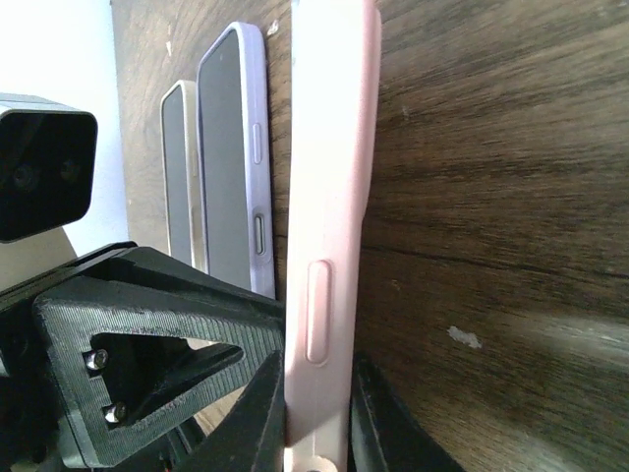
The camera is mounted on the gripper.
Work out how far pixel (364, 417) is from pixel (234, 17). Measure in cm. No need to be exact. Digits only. 21
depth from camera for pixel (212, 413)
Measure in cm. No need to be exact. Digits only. 30
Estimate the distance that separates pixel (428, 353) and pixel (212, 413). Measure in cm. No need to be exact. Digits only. 25
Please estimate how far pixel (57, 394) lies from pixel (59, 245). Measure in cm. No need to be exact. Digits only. 6
